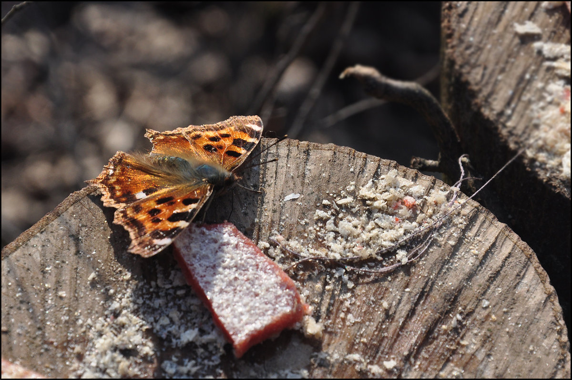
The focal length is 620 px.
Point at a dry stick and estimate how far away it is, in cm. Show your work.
Pixel: (418, 105)
Edge pixels: (357, 65), (471, 176)
Apparent span = √((471 - 357)² + (176 - 65)²) = 159 px
True span ≈ 5.4 cm
Depth = focal length · true span / apparent span = 620 · 5.4 / 159 = 21.1 cm
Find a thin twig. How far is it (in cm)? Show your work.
Pixel: (417, 249)
Edge pixels: (289, 267), (525, 148)
Apparent span = √((525 - 289)² + (267 - 148)²) = 264 px
True span ≈ 6.8 cm
Depth = focal length · true span / apparent span = 620 · 6.8 / 264 = 16.0 cm
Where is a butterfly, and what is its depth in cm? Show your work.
Pixel: (173, 178)
Edge pixels: (113, 220), (259, 118)
Apparent span = √((259 - 113)² + (220 - 118)²) = 178 px
True span ≈ 5.0 cm
Depth = focal length · true span / apparent span = 620 · 5.0 / 178 = 17.4 cm
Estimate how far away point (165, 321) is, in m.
0.146
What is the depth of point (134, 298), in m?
0.149
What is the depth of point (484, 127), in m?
0.198
